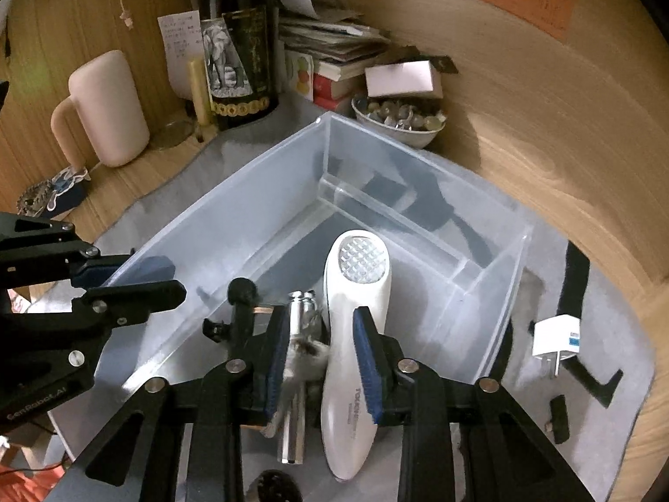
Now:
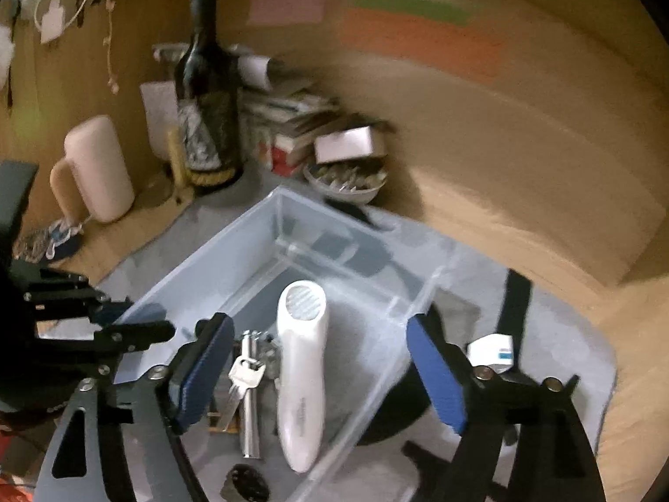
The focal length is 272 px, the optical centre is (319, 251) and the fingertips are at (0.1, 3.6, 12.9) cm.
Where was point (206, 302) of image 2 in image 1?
[230, 255]
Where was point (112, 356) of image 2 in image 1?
[96, 335]
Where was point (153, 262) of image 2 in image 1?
[168, 206]
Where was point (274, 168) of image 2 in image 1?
[316, 100]
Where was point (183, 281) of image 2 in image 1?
[199, 227]
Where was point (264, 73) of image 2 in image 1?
out of view
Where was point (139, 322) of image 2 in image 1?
[136, 283]
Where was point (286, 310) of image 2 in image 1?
[339, 268]
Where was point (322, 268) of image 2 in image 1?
[376, 217]
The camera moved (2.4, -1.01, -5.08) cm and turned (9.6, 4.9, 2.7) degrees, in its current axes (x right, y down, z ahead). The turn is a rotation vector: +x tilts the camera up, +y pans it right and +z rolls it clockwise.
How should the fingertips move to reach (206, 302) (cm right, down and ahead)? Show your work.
Same point in image 1: (230, 255)
Lens distortion: small
With the camera's turn undone = (230, 255) rotated by (-9.6, -4.9, -2.7) degrees = (203, 307)
Shift in y = 307 - 302 = 5 px, too small to triangulate
Depth by eye ≈ 21.9 cm
Right of the camera ≈ -9.9 cm
Down from the camera ≈ 4.5 cm
Offset = (right, down, depth) - fingertips = (-9.9, 4.5, 21.9) - (0.1, 3.6, 12.9) = (-10.0, 0.9, 9.0) cm
Between the fingers? no
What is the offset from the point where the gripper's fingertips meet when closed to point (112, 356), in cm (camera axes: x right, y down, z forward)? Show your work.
Same point in image 1: (96, 335)
Lens distortion: noticeable, but triangulation still works here
With the camera's turn undone = (96, 335) rotated by (-9.6, -4.9, -2.7) degrees = (40, 411)
Shift in x = 40 - 112 = -72 px
Pixels from centre = 40 - 319 = -279 px
Depth = (focal length · move right - pixels from centre · move ahead) / shift = (272 · 2.4 - (-279) · (-5.08)) / (-72) = (652.8 - 1417.32) / (-72) = -764.52 / (-72) = 10.6 cm
Right of the camera ≈ -11.2 cm
Down from the camera ≈ 5.6 cm
Offset = (right, down, depth) - fingertips = (-11.2, 5.6, 10.6) - (0.1, 3.6, 12.9) = (-11.3, 2.0, -2.3) cm
Between the fingers? no
